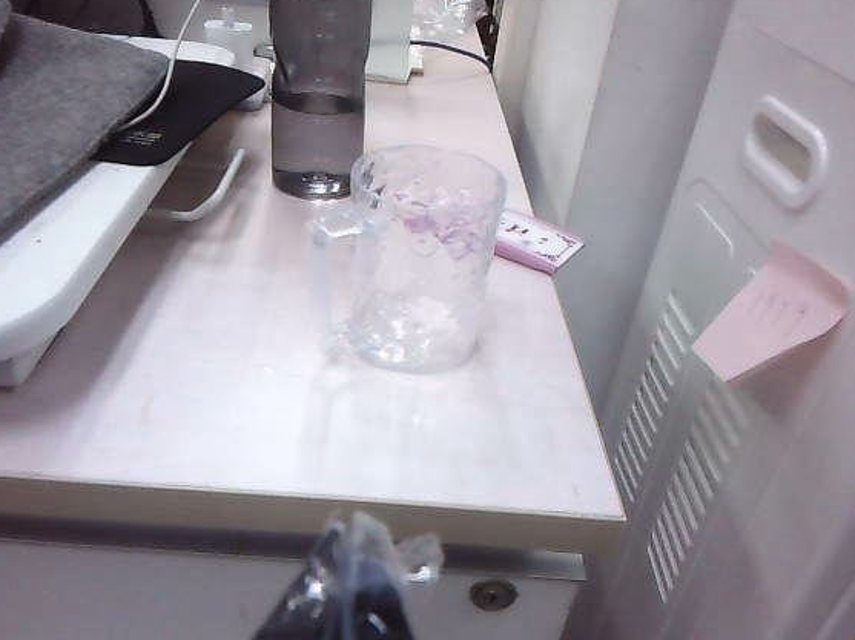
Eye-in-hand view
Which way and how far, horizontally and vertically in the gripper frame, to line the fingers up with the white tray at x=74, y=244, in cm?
Left: 15.9 centimetres, down: 7.5 centimetres.

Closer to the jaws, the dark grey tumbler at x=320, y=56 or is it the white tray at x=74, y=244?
The white tray.

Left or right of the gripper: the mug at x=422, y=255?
Right.

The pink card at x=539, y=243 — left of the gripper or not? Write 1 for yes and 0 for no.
0

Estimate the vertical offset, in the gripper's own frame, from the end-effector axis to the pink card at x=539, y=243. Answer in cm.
Down: 13.8 centimetres.

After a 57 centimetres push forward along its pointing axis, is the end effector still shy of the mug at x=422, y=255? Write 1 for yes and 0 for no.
0

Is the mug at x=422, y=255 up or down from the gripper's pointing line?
Down.

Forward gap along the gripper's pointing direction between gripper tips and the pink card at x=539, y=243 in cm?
Approximately 37.2 centimetres.

